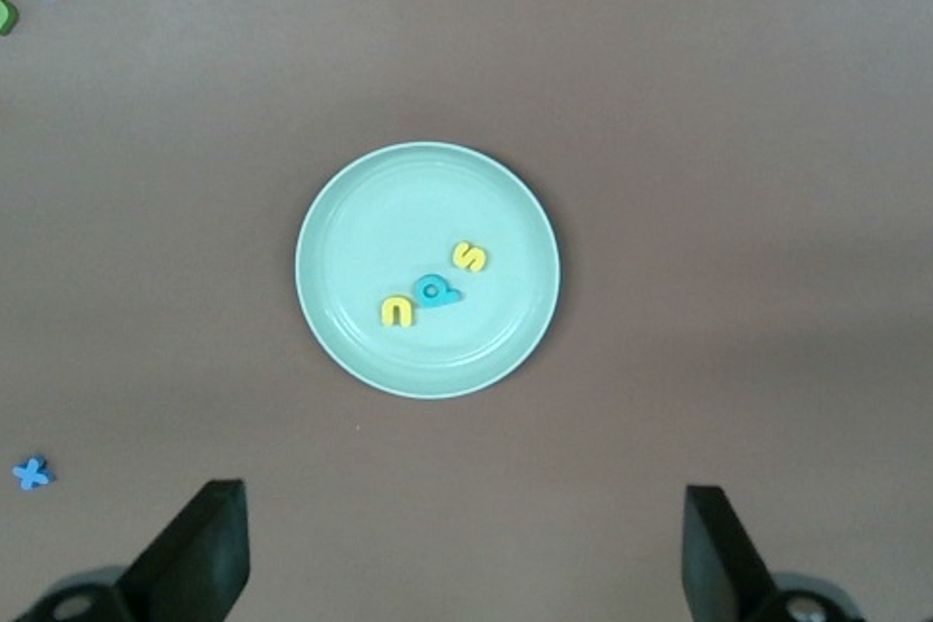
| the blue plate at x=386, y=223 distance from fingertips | 42.6 cm |
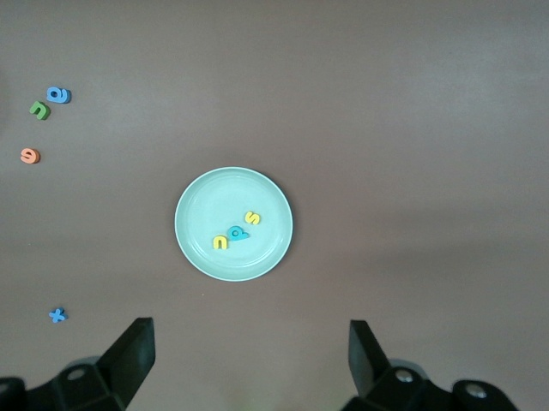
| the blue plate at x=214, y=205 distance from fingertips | 42.7 cm |
